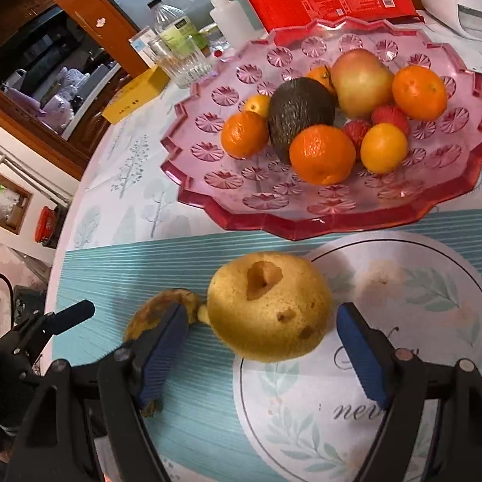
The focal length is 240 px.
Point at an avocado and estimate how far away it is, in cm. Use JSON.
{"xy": [296, 107], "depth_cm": 16.5}
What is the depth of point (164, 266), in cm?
22.6
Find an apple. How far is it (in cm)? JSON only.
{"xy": [360, 79], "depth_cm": 14.4}
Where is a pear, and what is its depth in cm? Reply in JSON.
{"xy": [269, 305], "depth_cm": 11.3}
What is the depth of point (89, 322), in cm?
25.2
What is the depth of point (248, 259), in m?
0.140
